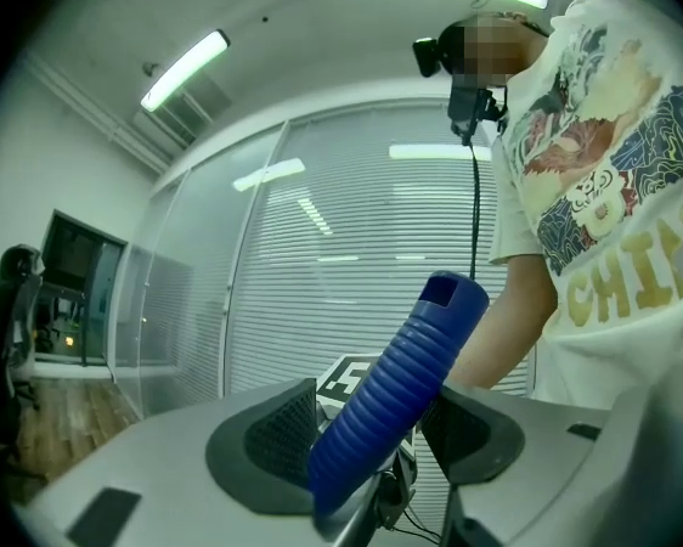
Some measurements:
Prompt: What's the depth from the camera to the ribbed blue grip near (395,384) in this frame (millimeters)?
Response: Depth: 62 mm.

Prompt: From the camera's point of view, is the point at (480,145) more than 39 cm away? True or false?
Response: true

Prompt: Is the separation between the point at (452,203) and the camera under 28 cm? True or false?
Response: false

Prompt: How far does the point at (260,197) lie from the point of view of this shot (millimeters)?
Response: It's 1045 mm away.

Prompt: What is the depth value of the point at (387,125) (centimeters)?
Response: Estimated at 95.6 cm.

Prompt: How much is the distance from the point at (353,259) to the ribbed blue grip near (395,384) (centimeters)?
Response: They're about 68.6 cm apart.

